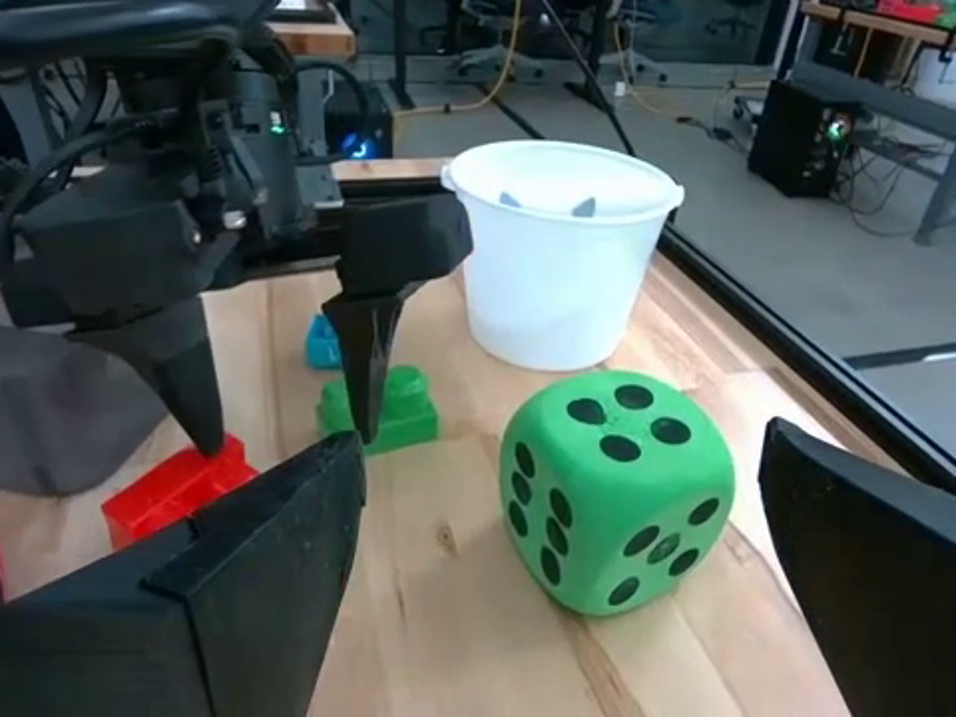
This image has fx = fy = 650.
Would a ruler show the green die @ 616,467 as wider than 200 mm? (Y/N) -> N.
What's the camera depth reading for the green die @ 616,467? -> 252 mm.
